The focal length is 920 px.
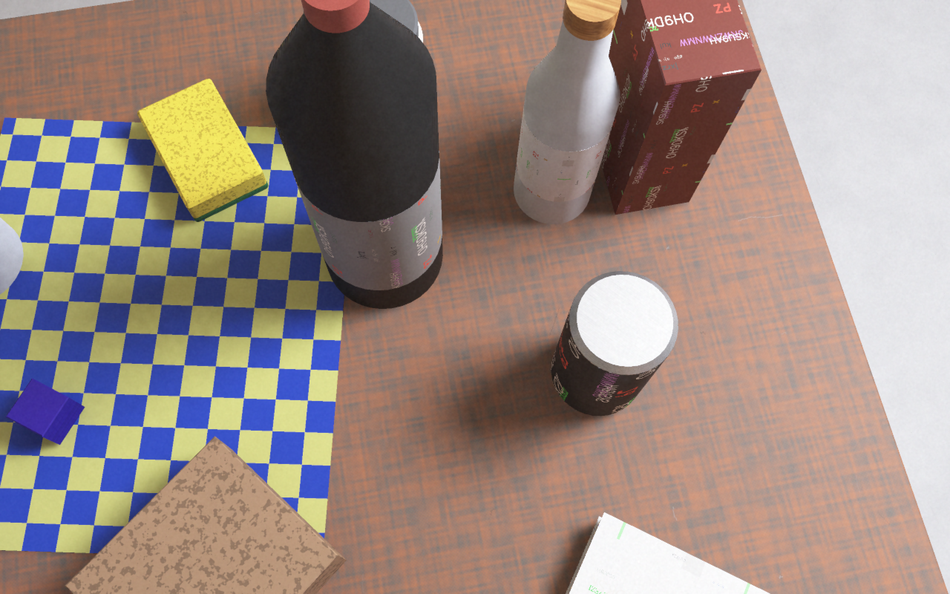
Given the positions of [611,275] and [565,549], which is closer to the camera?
[611,275]

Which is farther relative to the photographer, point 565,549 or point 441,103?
point 441,103

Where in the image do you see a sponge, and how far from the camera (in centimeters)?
(202,150), 68.9 centimeters

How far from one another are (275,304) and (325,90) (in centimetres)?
27.5

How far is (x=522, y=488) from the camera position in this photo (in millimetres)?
638

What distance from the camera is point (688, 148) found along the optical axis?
625 millimetres

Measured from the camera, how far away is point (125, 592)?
0.56 m

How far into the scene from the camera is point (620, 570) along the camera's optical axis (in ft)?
1.96

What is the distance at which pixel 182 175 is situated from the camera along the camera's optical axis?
682 millimetres

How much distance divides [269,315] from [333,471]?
12.5cm

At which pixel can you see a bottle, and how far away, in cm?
(568, 115), 56.6 cm

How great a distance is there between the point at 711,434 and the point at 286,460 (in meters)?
0.30

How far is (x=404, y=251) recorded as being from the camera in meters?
0.59

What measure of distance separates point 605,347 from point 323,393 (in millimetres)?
219

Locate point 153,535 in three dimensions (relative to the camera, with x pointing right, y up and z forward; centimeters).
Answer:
(-20.1, -14.9, 57.3)

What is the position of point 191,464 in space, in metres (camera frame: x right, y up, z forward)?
(-0.181, -0.107, 0.589)

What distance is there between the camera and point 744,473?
0.65 metres

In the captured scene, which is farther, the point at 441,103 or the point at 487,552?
the point at 441,103

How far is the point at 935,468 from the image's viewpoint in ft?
4.11
